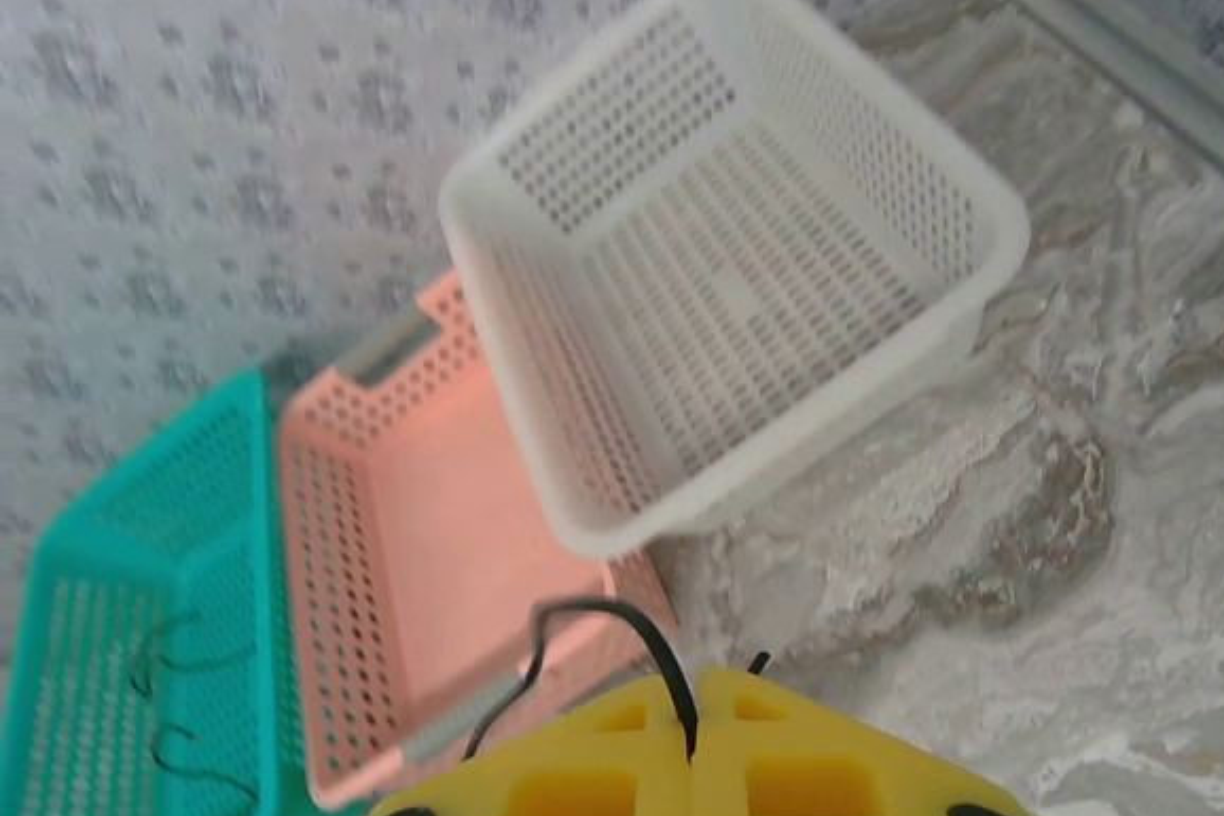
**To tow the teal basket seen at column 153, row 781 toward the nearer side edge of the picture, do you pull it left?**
Yes

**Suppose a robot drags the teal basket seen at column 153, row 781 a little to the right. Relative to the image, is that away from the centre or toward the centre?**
Toward the centre

